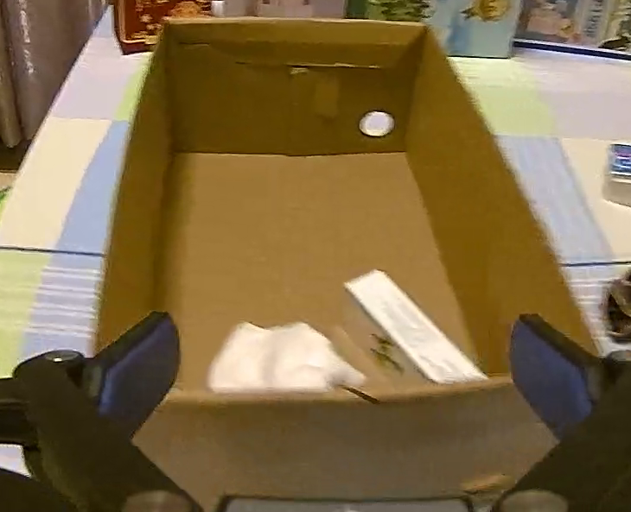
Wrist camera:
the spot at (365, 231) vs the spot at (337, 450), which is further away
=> Farther: the spot at (365, 231)
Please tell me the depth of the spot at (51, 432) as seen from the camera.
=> Close to 79 mm.
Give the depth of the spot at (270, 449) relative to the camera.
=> Roughly 257 mm.
